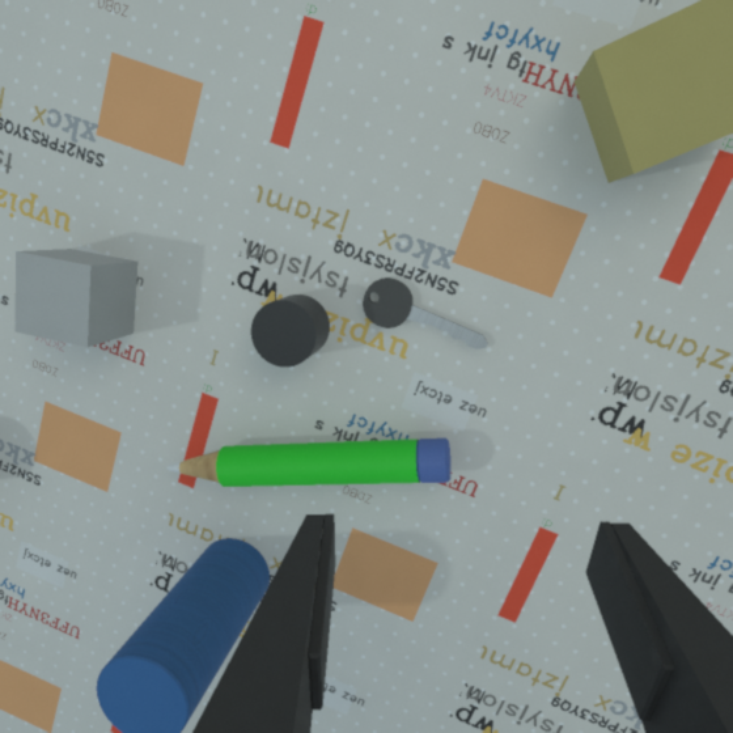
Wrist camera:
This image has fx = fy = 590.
- Advance the TCP 20 centimetres along its approach direction: would it remain short of the block @ (661, 89)? True or false?
- false
- Does the end effector need a leftward or rightward shift to align with the marker @ (323, 464)? Answer in a sentence.
- In this image, the marker @ (323, 464) sits on the gripper's left.
- The cube @ (75, 296) is the target. How far do I shift sideways and vertically to align in cm? Answer in a sentence.
- Aiming the tool tip at the cube @ (75, 296) without moving forward requires 13.1 centimetres to the left and 0.4 centimetres up.
- Given the gripper's current pointing direction, how far ahead of the fingertips is the cylinder @ (183, 642) in cm? Answer in a sentence.
- Moving straight along its axis, the tool tip reaches the level of the cylinder @ (183, 642) after 3.9 centimetres.
- Figure out the distance from the fingertips to the cap @ (289, 330). Report lengths in cm. Tell me briefly.
- Straight-line range from the fingertips to the cap @ (289, 330): 11.8 centimetres.
- What's the image-vertical offset of the block @ (661, 89) from the gripper's line in the wrist camera in cm? Answer in a sentence.
- On the wrist cam picture, the block @ (661, 89) is away from where the fingers aim, vertically, by 7.6 centimetres up.
- How close are the fingertips to the key @ (403, 309), distance-wise in cm? Answer in a sentence.
- The gap between the jaw tips and the key @ (403, 309) is about 12.0 centimetres.
- what's the in-plane offset to the cylinder @ (183, 642) from the tool tip's line
Report lengths in cm. Answer in a sentence.
- Aiming the tool tip at the cylinder @ (183, 642) without moving forward requires 8.4 centimetres to the left and 9.2 centimetres down.
